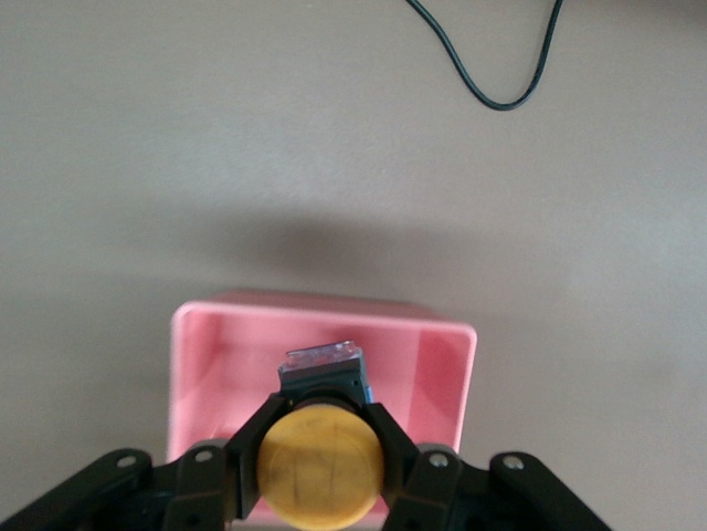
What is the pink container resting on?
The pink container is resting on a plain greyish surface.

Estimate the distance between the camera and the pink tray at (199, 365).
around 22.4 centimeters

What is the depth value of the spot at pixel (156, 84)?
around 24.1 centimeters

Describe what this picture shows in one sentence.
A black gripper with a round yellow piece between its arms is positioned over a pink container on a plain grey surface, with a dark cable looping in at the top.

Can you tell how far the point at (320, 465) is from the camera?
around 13.2 centimeters

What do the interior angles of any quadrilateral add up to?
360 degrees

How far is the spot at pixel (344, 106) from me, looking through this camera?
around 25.5 centimeters

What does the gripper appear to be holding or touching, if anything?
A round yellow object sits between the gripper's black arms, though it isn't clear whether it is being held or is part of the gripper.

